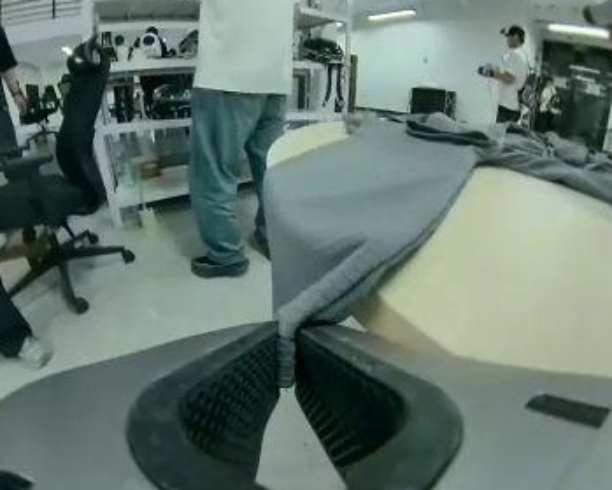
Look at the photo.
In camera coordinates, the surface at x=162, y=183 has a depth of 168.0 centimeters.
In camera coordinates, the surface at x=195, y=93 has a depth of 83.8 centimeters.
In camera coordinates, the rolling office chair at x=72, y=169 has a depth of 91.6 centimeters.
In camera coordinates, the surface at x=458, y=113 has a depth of 454.3 centimeters.
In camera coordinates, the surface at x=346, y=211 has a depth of 16.4 centimeters.
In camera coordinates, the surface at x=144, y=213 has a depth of 146.5 centimeters.
